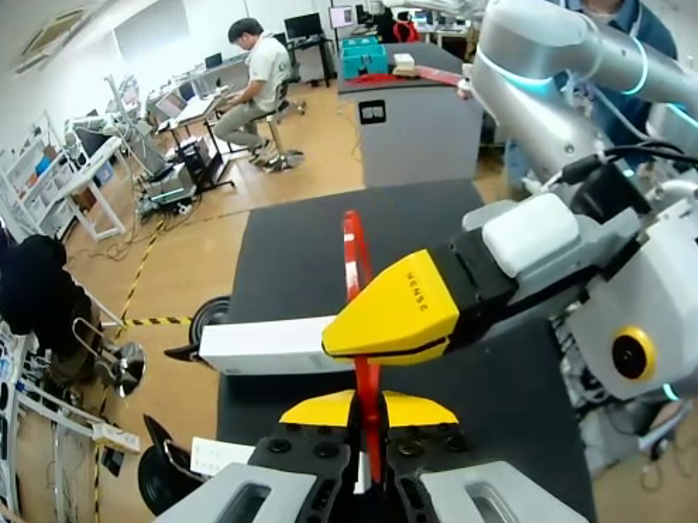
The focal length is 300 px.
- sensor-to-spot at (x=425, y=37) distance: 3.49 metres
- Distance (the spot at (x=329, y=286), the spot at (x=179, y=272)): 1.71 metres
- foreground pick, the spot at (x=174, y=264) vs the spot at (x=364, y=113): the spot at (x=364, y=113)
